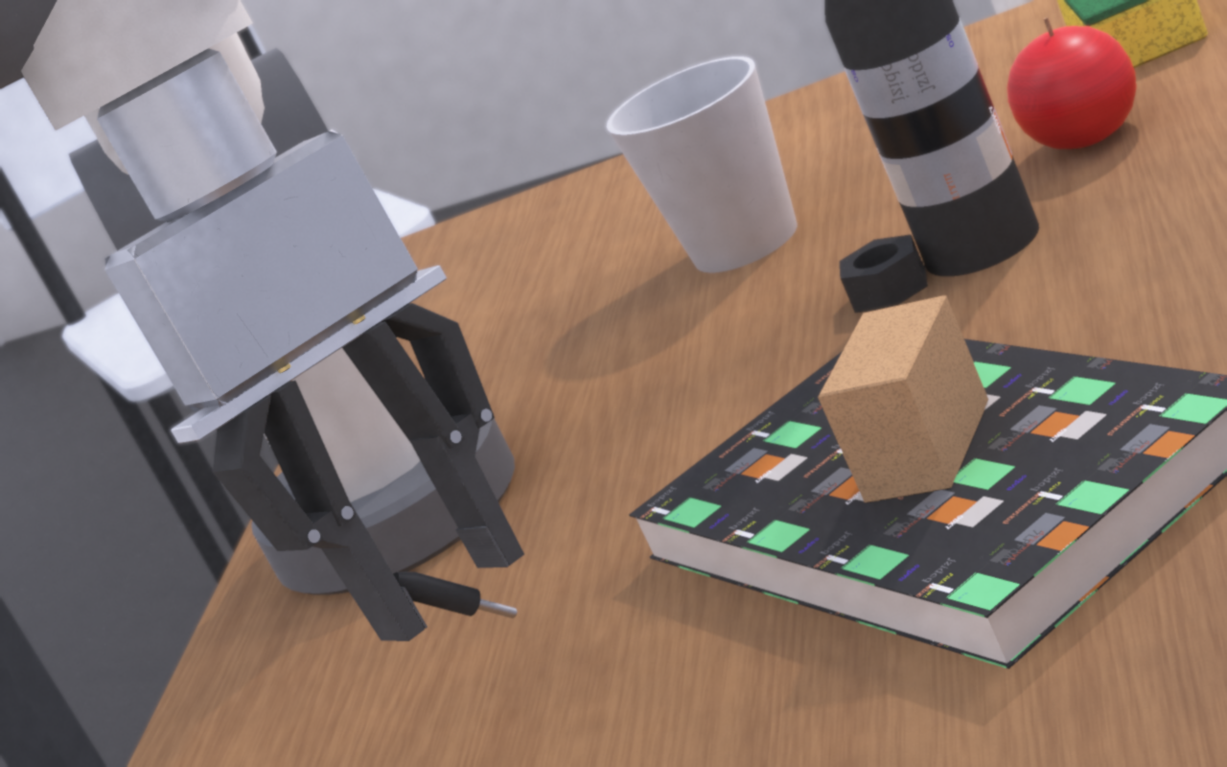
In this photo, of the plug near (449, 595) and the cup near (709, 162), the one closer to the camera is the plug.
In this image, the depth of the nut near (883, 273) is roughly 44 inches.
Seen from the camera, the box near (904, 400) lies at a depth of 35 inches.
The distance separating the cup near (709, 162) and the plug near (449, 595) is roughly 18 inches.
